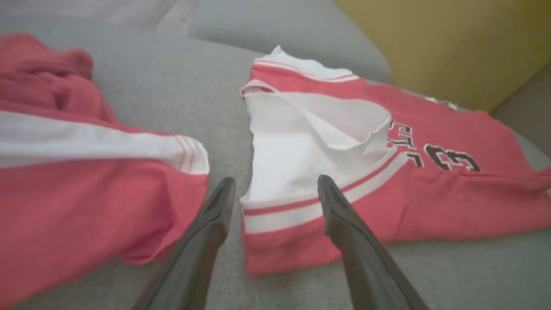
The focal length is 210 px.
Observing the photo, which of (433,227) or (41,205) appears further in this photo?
(433,227)

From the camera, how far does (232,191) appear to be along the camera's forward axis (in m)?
0.10

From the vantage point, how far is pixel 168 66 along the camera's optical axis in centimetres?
22.3

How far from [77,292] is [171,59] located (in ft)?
0.76

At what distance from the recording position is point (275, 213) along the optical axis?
0.392ft

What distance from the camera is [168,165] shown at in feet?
0.38

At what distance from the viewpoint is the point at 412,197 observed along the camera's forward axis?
162 mm

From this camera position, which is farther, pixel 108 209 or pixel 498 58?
pixel 498 58

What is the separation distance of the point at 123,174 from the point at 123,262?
1.80 inches

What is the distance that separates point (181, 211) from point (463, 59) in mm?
686

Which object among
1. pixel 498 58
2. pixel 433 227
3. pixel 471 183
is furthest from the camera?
pixel 498 58

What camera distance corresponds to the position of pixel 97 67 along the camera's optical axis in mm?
192

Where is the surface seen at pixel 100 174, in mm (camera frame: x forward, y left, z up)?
(98, 85, -5)

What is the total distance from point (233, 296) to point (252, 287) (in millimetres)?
11

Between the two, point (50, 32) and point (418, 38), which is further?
point (418, 38)

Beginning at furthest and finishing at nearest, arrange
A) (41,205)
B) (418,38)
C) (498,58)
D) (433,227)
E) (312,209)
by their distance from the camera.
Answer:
(418,38)
(498,58)
(433,227)
(312,209)
(41,205)

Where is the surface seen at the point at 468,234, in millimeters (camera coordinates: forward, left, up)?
(169, -161, -59)

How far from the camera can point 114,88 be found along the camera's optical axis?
17.8cm

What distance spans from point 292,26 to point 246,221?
538 mm

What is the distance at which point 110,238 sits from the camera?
0.09m

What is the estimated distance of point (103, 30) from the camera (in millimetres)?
250

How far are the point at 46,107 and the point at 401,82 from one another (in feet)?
2.42

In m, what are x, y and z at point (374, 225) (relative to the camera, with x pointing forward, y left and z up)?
(0.134, -0.064, -0.040)
